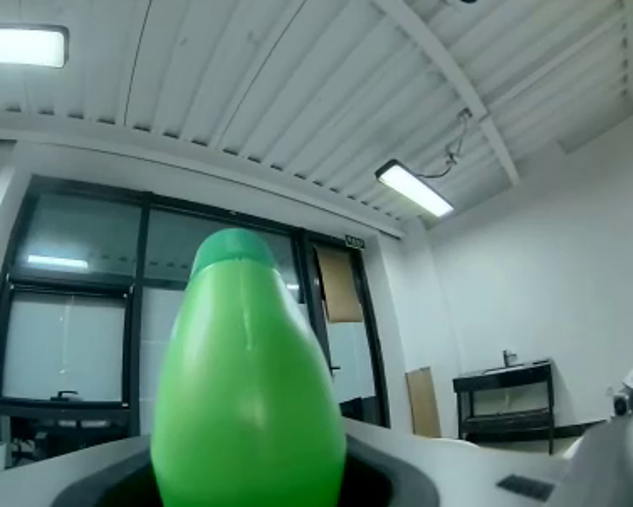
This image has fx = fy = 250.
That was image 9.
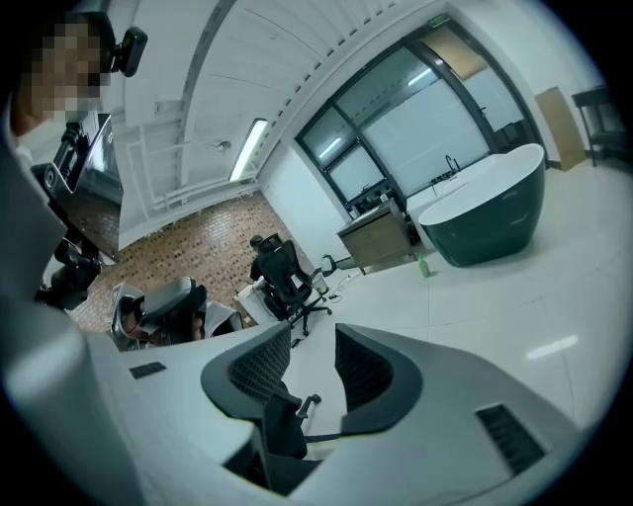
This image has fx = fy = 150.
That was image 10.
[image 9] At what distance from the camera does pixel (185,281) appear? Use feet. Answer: ~5.6 ft
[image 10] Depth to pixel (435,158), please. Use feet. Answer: ~5.1 ft
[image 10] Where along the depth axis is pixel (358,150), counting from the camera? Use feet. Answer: ~6.7 ft
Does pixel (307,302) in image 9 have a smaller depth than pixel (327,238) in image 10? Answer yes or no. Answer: yes
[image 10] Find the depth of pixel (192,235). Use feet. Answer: ~6.6 ft
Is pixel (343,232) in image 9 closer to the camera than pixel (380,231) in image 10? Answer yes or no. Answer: no
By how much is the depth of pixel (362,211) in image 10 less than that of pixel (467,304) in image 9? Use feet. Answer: 1.4 ft
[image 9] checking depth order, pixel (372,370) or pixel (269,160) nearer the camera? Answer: pixel (269,160)
